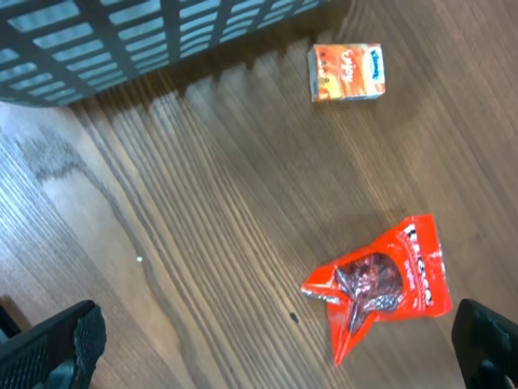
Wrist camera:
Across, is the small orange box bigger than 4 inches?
No.
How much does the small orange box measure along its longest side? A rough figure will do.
~3 inches.
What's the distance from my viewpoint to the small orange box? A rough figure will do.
~14 inches.
